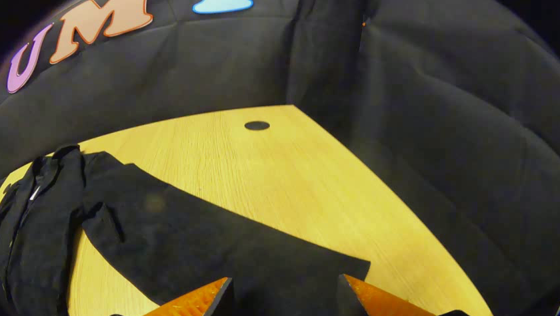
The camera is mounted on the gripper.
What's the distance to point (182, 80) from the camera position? About 53.2 centimeters
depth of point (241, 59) About 55.6 centimeters
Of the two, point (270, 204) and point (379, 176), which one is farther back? Point (379, 176)
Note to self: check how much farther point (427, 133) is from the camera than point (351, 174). About 27.5 centimeters
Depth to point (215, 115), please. About 51.9 centimeters
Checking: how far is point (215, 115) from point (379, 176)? About 61.4 centimeters
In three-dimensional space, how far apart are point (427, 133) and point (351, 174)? About 46.9 centimeters
